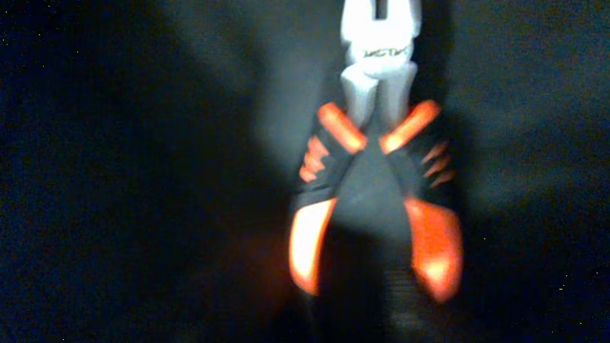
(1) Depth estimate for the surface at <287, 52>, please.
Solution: 0.106 metres
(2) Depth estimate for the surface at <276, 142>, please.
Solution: 0.118 metres
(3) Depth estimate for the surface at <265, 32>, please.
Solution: 0.105 metres
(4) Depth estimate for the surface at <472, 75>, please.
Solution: 0.098 metres
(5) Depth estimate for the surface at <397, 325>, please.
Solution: 0.080 metres
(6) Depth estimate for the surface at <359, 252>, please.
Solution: 0.126 metres
